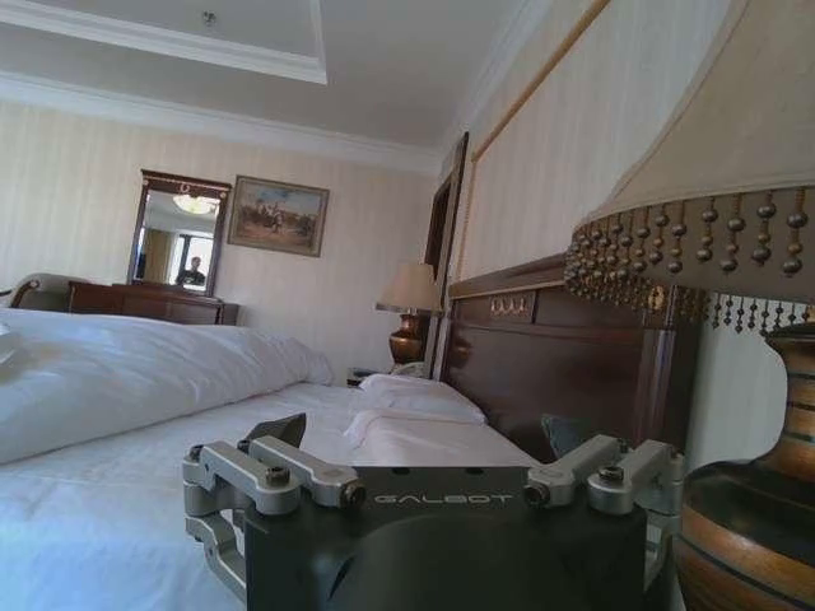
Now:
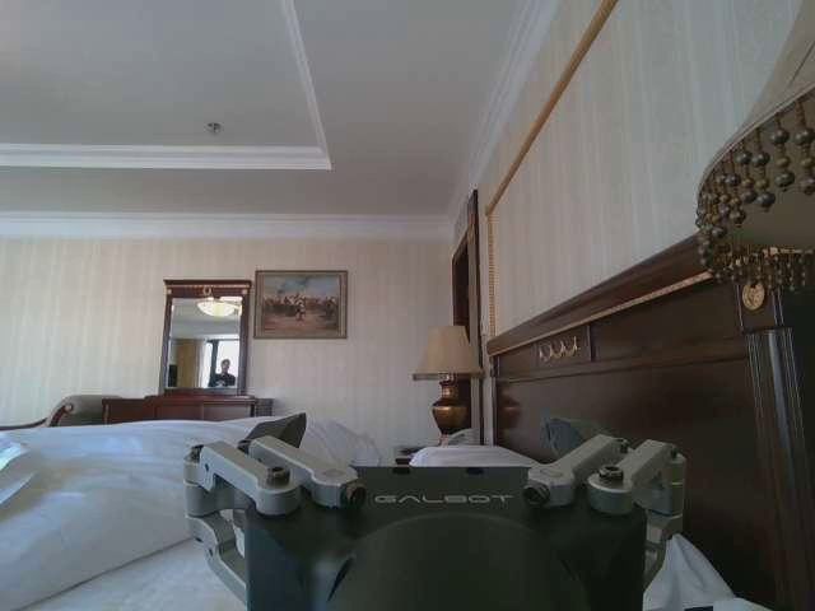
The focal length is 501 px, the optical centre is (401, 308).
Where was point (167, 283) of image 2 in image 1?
[144, 173]
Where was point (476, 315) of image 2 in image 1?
[446, 256]
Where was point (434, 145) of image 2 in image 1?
[434, 79]
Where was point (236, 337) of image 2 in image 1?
[209, 237]
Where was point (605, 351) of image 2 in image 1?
[543, 317]
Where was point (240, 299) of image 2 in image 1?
[217, 201]
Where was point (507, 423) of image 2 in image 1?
[455, 361]
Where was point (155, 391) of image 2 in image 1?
[123, 280]
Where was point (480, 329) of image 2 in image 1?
[447, 270]
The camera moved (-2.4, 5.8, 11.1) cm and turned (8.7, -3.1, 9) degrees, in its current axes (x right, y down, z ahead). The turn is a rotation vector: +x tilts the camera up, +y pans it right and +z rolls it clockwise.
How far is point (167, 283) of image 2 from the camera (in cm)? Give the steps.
Match in image 1: (144, 173)
Lens distortion: small
Corrected for the turn = (144, 173) rotated by (-8.7, 3.1, -9) degrees = (171, 291)
Shift in y = 291 − 283 = 8 px, too small to triangulate
Estimated depth ≈ 420.7 cm
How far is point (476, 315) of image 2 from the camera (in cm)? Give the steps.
Match in image 1: (446, 256)
Lens distortion: small
Corrected for the turn = (446, 256) rotated by (-8.7, 3.1, -9) degrees = (470, 323)
Shift in y = 323 − 315 = 8 px, too small to triangulate
Estimated depth ≈ 315.6 cm
